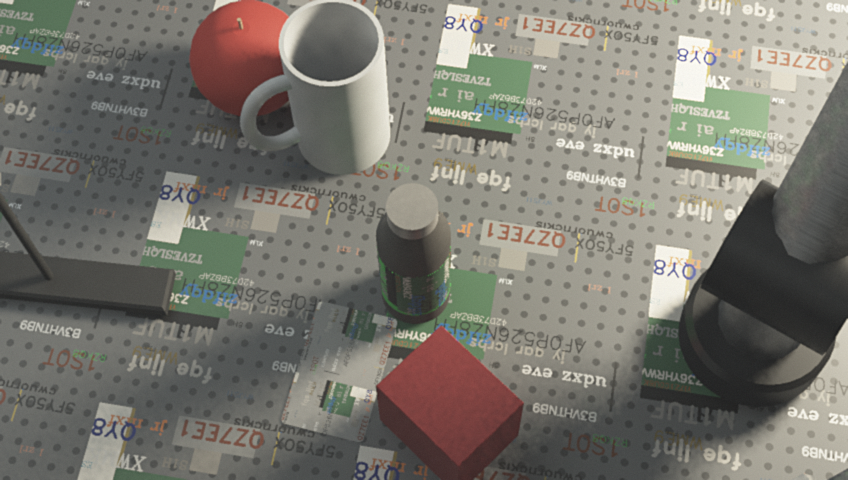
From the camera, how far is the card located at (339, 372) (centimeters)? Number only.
86.1

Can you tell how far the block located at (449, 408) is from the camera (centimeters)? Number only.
78.2

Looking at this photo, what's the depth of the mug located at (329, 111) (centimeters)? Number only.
84.7

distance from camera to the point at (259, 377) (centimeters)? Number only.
86.1

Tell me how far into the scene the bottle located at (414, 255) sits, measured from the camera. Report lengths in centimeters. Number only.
78.9

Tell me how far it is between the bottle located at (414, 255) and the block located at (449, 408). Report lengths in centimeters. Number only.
9.2

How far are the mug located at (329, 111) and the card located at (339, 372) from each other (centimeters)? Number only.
16.7

